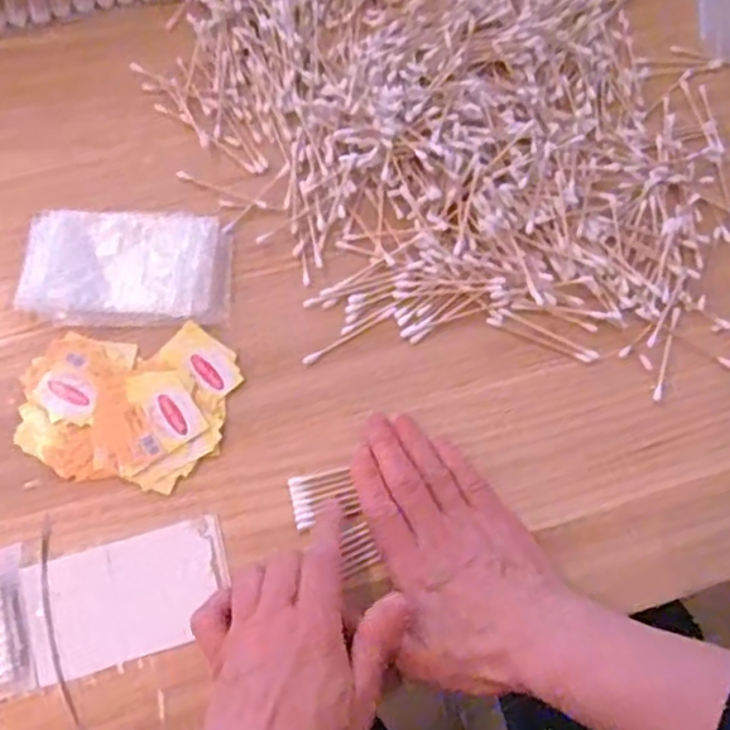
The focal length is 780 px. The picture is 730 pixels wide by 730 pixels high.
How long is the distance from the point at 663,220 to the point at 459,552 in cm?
26.9

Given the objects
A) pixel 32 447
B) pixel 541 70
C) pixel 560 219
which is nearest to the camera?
pixel 32 447

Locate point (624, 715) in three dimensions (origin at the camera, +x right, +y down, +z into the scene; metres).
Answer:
(0.114, 0.154, 0.342)

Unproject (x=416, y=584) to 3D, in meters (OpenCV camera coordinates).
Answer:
(0.027, 0.115, 0.412)

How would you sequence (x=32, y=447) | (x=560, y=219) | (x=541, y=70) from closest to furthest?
(x=32, y=447), (x=560, y=219), (x=541, y=70)

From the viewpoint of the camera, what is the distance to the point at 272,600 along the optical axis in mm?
397

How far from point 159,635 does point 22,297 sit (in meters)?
0.22

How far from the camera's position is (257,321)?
49.0 centimetres

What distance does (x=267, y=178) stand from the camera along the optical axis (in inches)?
20.85

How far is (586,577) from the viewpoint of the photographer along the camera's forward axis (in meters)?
0.46

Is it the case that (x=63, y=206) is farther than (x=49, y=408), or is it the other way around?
(x=63, y=206)

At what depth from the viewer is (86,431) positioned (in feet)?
1.49

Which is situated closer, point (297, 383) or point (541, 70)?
point (297, 383)

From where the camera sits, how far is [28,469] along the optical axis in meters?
0.45

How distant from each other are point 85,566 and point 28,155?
0.913ft

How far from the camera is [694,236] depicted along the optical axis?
517 mm

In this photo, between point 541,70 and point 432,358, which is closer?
point 432,358

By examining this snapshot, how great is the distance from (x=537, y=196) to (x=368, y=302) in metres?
0.14

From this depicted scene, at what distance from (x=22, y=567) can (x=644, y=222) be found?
0.44m

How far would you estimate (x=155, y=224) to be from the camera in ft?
1.63

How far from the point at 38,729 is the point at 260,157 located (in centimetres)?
36.6

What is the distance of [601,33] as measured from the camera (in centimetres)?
57.7

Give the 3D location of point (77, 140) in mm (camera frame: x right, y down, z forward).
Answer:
(-197, -154, 536)
